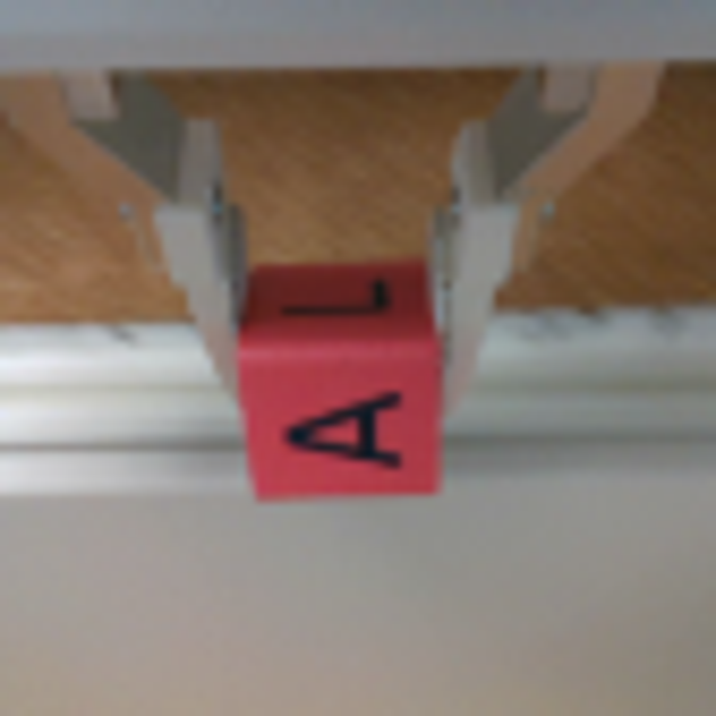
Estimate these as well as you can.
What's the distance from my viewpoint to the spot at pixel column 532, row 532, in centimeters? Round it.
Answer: 22
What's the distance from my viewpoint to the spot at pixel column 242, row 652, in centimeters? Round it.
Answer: 22
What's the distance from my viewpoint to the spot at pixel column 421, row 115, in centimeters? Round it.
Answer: 30
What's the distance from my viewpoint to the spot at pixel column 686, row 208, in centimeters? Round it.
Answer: 26
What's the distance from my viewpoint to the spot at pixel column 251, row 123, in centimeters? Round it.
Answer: 31
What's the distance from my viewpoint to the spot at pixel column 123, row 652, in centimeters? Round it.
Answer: 22
